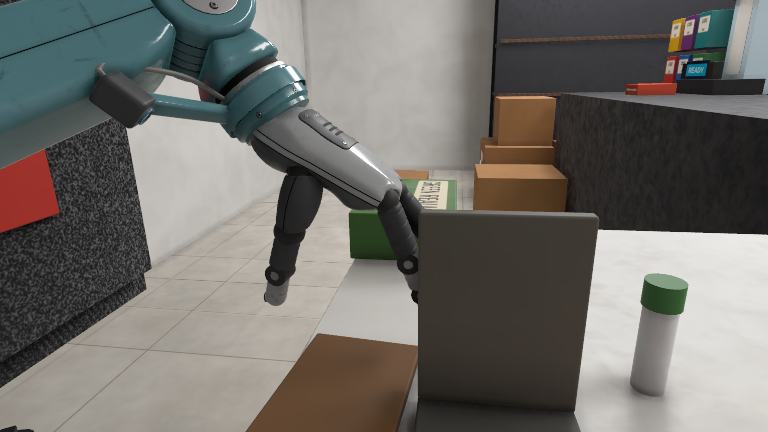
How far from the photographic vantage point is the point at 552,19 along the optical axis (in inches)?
147.27

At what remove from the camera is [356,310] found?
430 mm

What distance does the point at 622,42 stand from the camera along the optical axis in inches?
146.09

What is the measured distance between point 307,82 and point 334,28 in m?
0.631

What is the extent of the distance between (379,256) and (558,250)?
315mm

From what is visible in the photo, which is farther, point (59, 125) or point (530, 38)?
point (530, 38)

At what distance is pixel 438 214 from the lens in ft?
0.846

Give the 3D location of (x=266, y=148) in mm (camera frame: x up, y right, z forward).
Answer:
(44, -77, 291)

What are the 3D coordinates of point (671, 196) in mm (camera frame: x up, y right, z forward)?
(66, 972, 1505)

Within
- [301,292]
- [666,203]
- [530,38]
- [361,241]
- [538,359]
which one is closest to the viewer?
[538,359]

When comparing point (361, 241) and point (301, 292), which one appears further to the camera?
point (301, 292)

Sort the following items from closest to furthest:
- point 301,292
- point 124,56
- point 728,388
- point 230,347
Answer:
point 124,56 → point 728,388 → point 230,347 → point 301,292

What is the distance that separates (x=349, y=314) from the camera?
1.388ft

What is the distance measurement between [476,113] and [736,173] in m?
3.668

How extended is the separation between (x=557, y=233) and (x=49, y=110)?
0.277m

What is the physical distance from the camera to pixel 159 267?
2.434m

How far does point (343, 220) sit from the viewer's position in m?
3.199

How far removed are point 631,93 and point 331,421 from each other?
283.5 centimetres

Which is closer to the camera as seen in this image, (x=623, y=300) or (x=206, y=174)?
(x=623, y=300)

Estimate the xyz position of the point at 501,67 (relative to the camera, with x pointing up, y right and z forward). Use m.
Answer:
(1.304, 1.032, 3.909)

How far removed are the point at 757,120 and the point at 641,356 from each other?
1.123 meters

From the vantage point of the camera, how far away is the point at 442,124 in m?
4.786

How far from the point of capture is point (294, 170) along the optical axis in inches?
11.45
